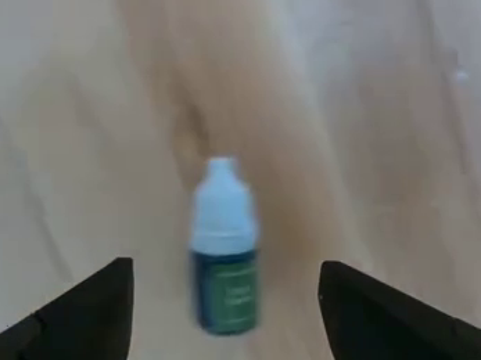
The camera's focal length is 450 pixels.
> How far off is the small green dropper bottle near (226, 272) from the hand's fingertips? (Unit: inches)
0.1 inches
